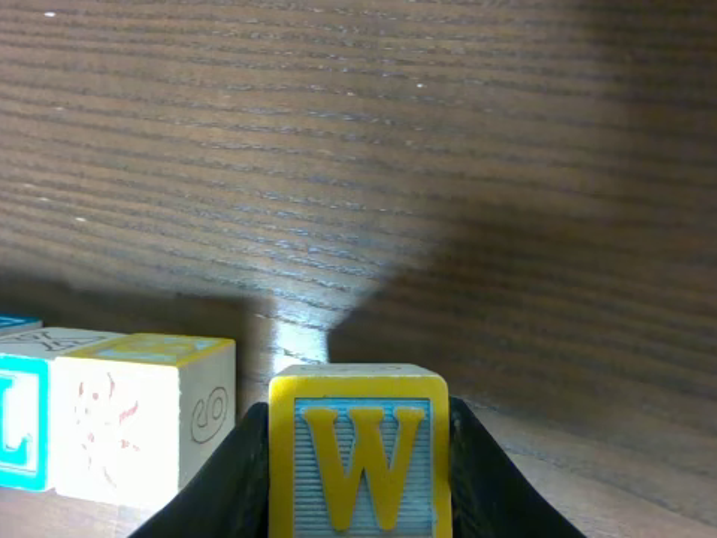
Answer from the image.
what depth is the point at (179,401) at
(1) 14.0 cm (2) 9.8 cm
(2) 9.8 cm
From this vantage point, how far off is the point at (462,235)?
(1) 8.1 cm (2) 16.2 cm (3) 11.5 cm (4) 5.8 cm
(3) 11.5 cm
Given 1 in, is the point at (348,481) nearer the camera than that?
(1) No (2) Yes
(1) No
